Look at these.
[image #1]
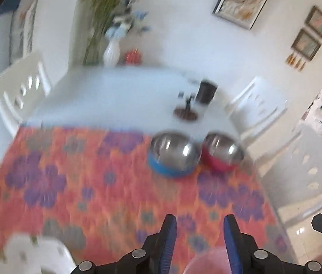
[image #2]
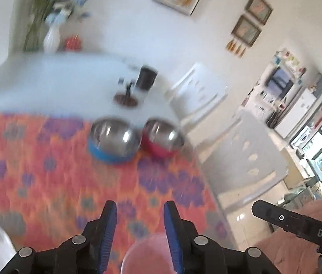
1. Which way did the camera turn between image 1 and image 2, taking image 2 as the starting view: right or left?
left
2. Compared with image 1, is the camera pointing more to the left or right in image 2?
right
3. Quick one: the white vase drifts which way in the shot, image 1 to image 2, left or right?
left
